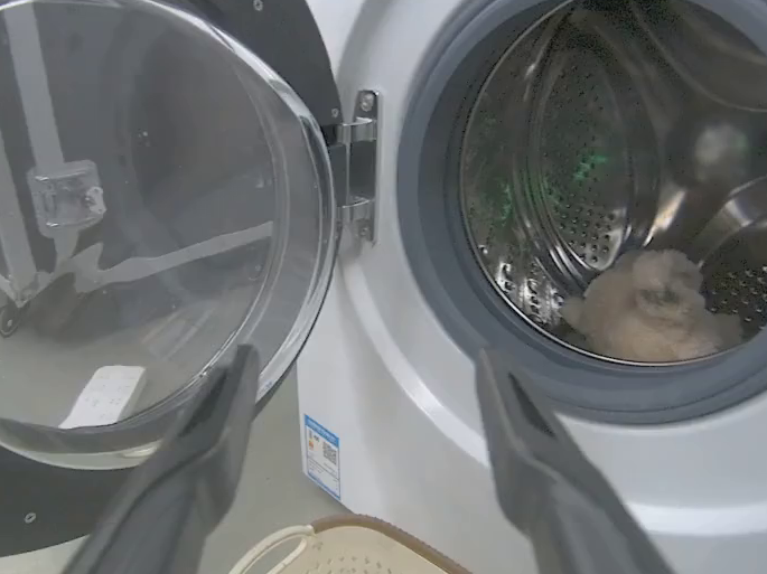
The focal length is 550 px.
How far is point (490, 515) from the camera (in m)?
0.534
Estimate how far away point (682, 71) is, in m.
0.614
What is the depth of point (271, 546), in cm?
51.7
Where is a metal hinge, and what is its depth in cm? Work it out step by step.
Pixel: (356, 140)
Endpoints: (351, 232), (355, 99)
Size in pixels = sqrt((355 - 351)^2 + (232 - 99)^2) = 133 px
True size: about 12.4 cm
Depth = focal length * true size / size in pixels = 550 * 12.4 / 133 = 51.3 cm
